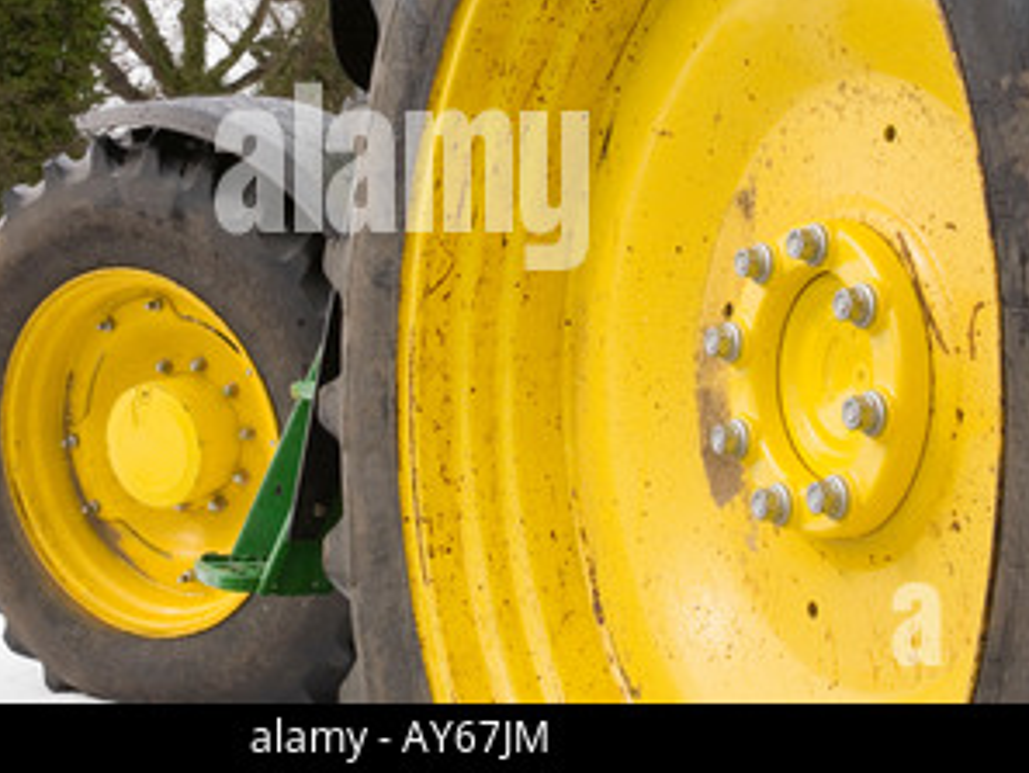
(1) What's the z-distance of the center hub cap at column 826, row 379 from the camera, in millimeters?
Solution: 2639 millimeters
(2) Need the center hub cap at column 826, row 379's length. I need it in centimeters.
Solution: 35.8 centimeters
